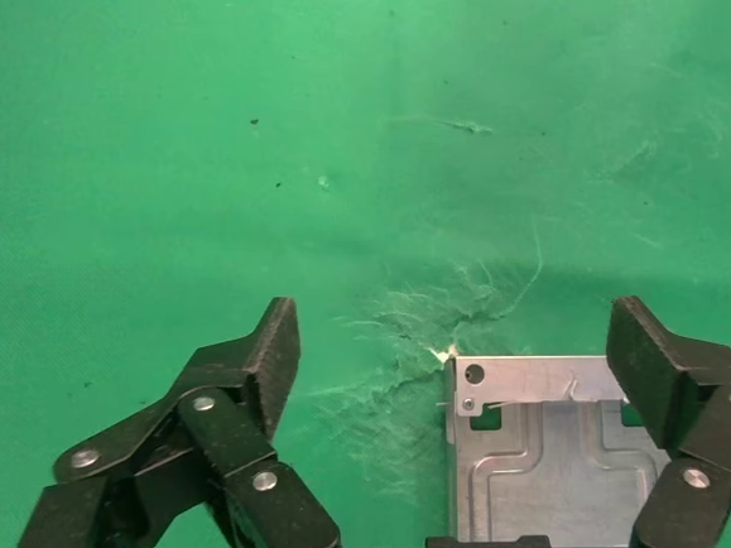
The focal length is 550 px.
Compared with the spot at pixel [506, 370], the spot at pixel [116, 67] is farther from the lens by 5.4 cm.
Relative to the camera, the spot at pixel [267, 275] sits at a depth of 25.6 cm.
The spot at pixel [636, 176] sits 27.6 cm from the camera.
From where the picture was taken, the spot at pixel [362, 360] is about 24.8 cm away.
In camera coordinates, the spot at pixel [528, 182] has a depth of 27.2 cm.
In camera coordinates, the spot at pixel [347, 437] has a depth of 24.1 cm.
